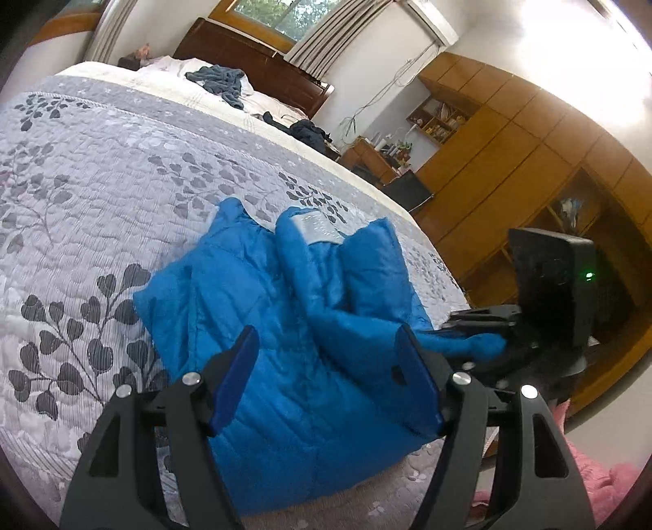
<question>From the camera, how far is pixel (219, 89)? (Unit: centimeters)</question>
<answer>155.0 centimeters, roughly.</answer>
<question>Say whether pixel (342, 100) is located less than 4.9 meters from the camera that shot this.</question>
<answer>yes</answer>
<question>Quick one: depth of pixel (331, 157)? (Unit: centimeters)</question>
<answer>It's roughly 278.3 centimeters from the lens.</answer>
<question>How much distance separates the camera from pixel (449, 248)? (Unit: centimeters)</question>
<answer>That's 180.8 centimeters.</answer>
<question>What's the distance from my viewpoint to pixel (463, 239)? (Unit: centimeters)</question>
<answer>The camera is 172.3 centimeters from pixel (463, 239).</answer>
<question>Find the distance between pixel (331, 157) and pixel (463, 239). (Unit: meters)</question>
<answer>It's about 1.828 meters.</answer>
